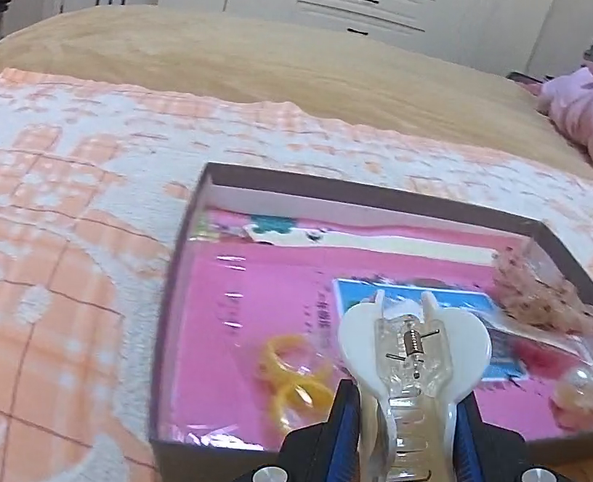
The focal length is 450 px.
Operator: Which is more close to camera, the surface at column 327, row 124 or the surface at column 174, row 24? Answer in JSON.
Robot: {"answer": "surface at column 327, row 124"}
Operator: Which is more close to camera, the surface at column 437, row 438 or the surface at column 426, row 20? Answer in JSON.
Robot: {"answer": "surface at column 437, row 438"}
Operator: Which is more close to camera, the surface at column 166, row 293 or the surface at column 370, row 343? Answer in JSON.
Robot: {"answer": "surface at column 370, row 343"}
Operator: distance between the surface at column 426, row 20 and the surface at column 174, row 24, in mm? Roughly is fine. Answer in JSON.
Robot: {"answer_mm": 1856}
Operator: How far is the surface at column 573, row 119 from where the picture was taken, in mm? Roughly is fine. Answer in JSON.
Robot: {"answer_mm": 921}
